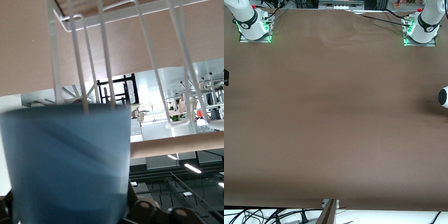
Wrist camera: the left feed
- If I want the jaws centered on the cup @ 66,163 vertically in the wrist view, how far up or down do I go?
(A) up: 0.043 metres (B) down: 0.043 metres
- A
